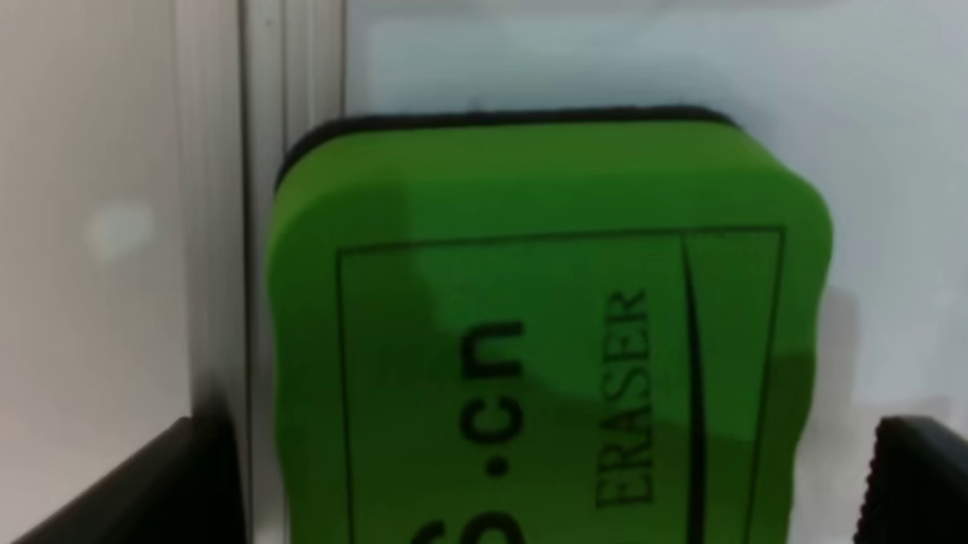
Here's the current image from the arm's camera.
The eraser near (551, 355) has a depth from the camera of 9.5 centimetres.
The vertical component of the eraser near (551, 355)'s offset from the gripper axis, in the wrist image, is 2.6 centimetres up.
